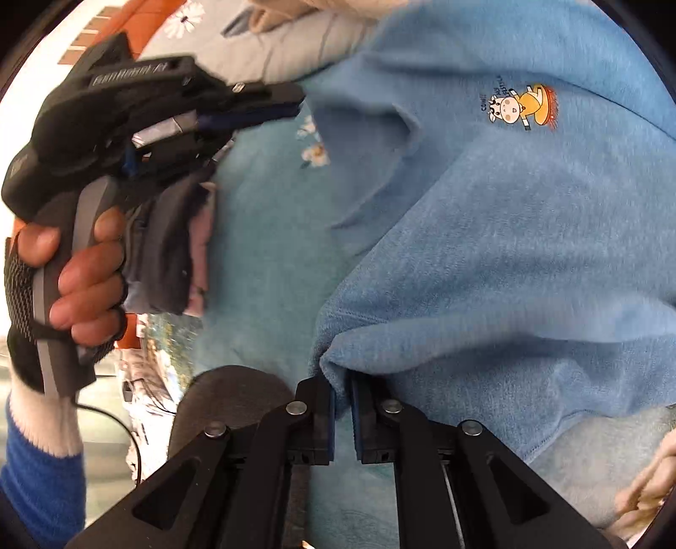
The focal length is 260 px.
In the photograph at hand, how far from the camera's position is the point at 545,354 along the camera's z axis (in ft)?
0.27

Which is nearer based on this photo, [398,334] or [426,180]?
[398,334]

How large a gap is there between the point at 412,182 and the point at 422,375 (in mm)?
104

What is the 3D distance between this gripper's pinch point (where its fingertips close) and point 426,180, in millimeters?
111

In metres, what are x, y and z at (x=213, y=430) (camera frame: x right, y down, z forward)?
(-0.036, 0.041, 0.061)

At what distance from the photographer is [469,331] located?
3.51 inches

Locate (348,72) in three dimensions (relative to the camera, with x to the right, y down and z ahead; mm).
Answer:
(10, -188, 166)

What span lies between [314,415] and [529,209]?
12.5cm

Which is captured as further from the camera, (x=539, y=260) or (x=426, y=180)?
(x=426, y=180)

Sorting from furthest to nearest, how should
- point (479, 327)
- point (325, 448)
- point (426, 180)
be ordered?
point (426, 180), point (479, 327), point (325, 448)

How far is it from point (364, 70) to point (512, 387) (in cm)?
24.1

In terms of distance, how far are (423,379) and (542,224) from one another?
92mm

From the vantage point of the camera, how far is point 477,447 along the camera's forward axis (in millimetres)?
53

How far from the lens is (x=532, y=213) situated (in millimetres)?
91

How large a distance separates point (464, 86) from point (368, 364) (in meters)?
0.17

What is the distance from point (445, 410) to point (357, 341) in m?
0.06

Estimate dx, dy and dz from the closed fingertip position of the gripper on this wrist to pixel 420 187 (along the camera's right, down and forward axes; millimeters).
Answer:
(46, -95, 6)

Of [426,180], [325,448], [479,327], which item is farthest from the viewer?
[426,180]

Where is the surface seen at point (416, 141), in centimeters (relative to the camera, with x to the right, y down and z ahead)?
(4.6, -8.6, 12.8)

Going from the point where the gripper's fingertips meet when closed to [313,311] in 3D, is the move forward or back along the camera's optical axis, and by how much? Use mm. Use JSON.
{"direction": "forward", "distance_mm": 52}

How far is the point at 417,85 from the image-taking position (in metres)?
0.13

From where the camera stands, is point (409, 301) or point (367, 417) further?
point (409, 301)

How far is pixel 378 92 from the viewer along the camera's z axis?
14.8cm

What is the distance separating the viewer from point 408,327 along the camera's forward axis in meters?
0.09

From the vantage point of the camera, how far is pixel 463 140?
0.12m

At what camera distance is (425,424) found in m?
0.07

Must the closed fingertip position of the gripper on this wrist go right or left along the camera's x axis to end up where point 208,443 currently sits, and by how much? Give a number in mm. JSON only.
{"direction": "left", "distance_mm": 37}
